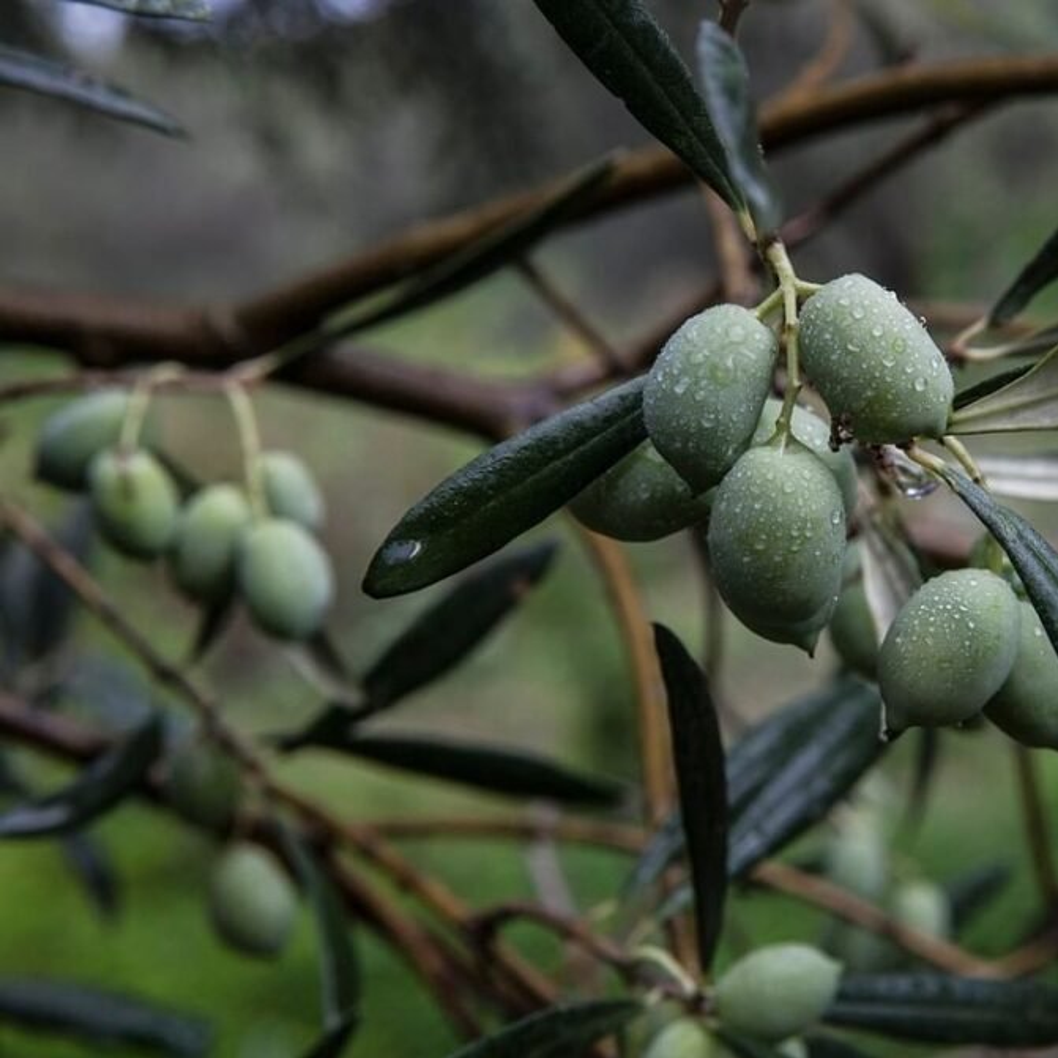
less depth (the olive stem at pixel (x=248, y=447) vs the green olive at pixel (x=779, y=543)): The green olive
the green olive at pixel (x=779, y=543) aperture needed: 1.5 cm
the olive stem at pixel (x=248, y=447) overall length: 2.4 cm
